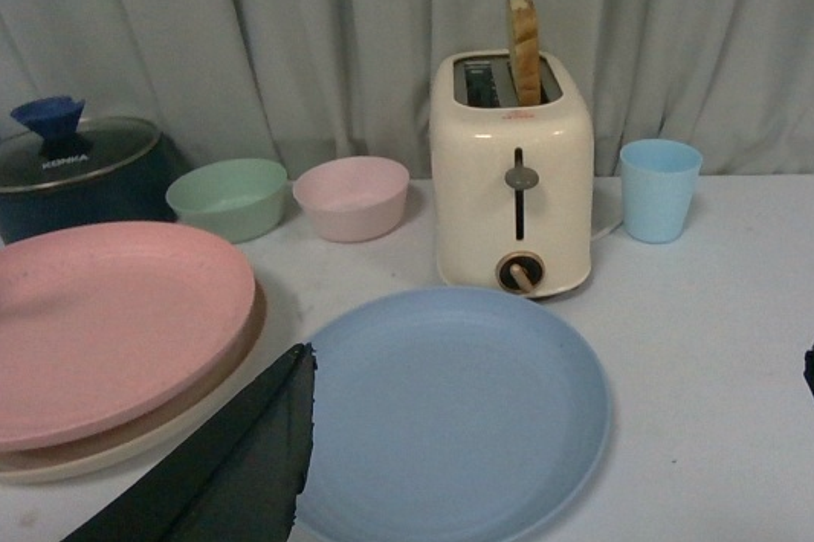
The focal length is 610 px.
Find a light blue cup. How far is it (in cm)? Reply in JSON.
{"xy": [662, 190], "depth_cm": 56.0}
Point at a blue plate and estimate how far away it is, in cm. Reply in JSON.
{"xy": [448, 409], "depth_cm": 41.8}
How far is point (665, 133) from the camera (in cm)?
67.1
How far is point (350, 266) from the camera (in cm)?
57.7
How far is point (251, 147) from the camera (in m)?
0.69
